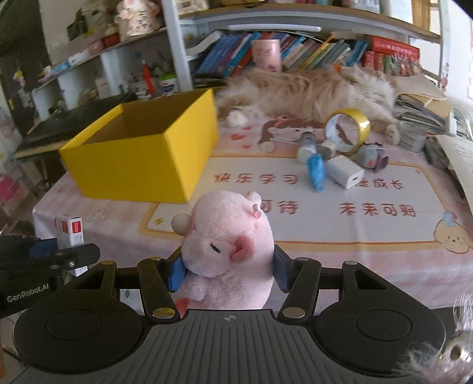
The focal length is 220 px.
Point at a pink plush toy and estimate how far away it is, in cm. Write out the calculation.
Pixel: (229, 245)
Edges: (181, 250), (273, 250)
Apparent size = 273 − 181 = 92 px
Actual size ≈ 4.9 cm
Distance = focal length × actual size ÷ apparent size = 220 × 4.9 ÷ 92 = 11.7 cm
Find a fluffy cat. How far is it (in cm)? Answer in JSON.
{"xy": [310, 89], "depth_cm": 46.2}
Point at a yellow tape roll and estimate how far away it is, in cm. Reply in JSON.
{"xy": [349, 130], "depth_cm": 45.1}
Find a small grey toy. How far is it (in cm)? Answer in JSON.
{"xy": [372, 156], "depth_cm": 31.5}
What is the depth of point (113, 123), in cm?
43.8
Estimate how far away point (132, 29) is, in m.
0.540
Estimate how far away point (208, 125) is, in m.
0.403
